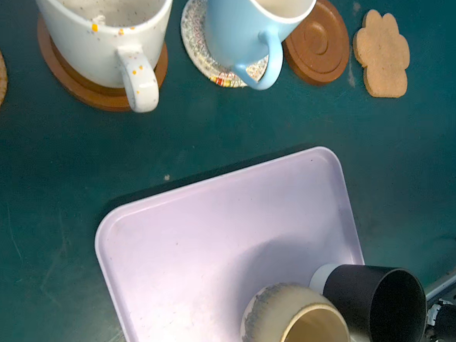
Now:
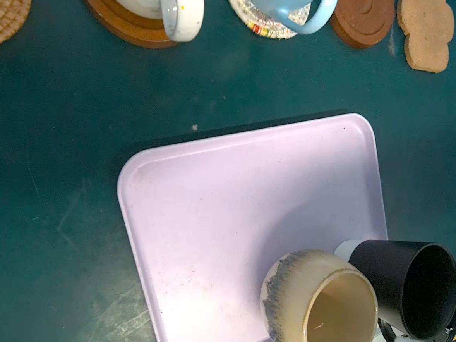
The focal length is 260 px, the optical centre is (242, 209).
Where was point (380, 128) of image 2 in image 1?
[347, 155]
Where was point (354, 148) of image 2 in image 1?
[322, 178]
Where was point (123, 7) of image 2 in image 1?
[91, 81]
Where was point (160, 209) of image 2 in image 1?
[138, 258]
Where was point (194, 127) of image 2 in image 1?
[166, 177]
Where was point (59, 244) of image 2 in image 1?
[42, 303]
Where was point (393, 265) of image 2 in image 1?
[361, 293]
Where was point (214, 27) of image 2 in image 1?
[179, 84]
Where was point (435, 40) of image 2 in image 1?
[392, 69]
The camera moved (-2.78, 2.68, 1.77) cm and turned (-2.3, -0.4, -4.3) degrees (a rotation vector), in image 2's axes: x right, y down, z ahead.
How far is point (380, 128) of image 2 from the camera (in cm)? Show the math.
Match in image 1: (347, 155)
Lens distortion: small, but non-square pixels can throw off triangulation
Estimated depth ≈ 35.2 cm
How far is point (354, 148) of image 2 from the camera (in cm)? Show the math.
Match in image 1: (322, 178)
Lens distortion: small
Corrected for the turn = (322, 178) rotated by (2.3, 0.4, 4.3) degrees = (327, 174)
Disparity in x = 327 - 354 = -27 px
Pixels from centre = 327 - 242 = 85 px
Depth = (focal length × move right - pixels from centre × move ahead) / disparity = (260 × (-2.78) - 85 × 1.77) / (-27) = (-722.8 - 150.45) / (-27) = -873.25 / (-27) = 32.3 cm
